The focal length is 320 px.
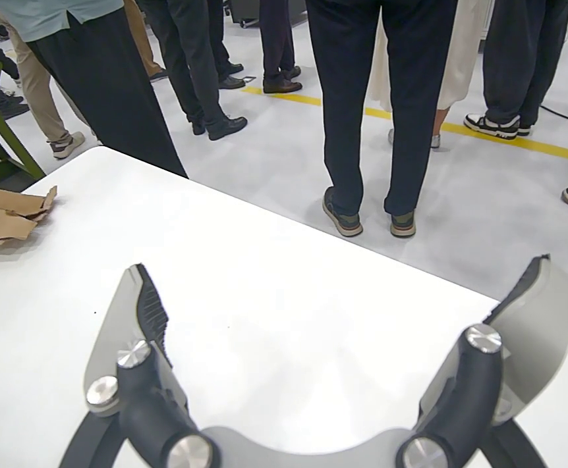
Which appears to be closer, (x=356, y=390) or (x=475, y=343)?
(x=475, y=343)

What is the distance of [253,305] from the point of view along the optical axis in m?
0.379

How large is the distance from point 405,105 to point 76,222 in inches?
32.66

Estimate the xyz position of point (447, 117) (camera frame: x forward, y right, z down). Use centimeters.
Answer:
(172.5, 94.7, -69.3)

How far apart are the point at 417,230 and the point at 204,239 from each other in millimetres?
964

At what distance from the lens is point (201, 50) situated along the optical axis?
1496 millimetres

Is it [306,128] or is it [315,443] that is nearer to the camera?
[315,443]

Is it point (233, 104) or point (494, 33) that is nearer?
point (494, 33)

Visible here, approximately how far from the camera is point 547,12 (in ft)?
3.705

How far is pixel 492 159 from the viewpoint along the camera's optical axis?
1411 mm

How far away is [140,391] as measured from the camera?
74 millimetres

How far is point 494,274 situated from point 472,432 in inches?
45.80

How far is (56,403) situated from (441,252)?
3.669ft

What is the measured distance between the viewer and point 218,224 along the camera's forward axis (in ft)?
1.588

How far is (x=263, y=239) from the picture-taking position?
1.468ft

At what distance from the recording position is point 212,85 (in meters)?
1.623

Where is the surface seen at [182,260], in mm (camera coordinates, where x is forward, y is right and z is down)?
(448, -140, 35)
